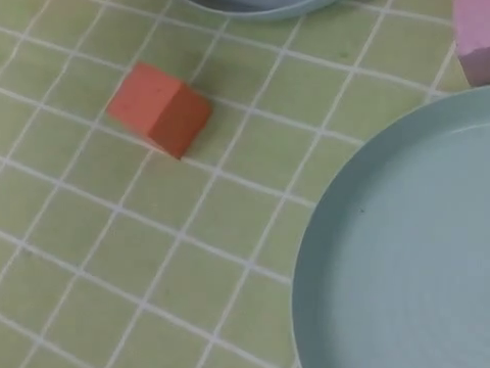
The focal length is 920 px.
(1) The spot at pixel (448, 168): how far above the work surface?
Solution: ~0.000 m.
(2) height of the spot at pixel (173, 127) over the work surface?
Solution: ~0.020 m.
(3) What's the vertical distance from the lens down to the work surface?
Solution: ~0.393 m.
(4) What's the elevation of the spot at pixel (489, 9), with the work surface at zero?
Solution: ~0.036 m.
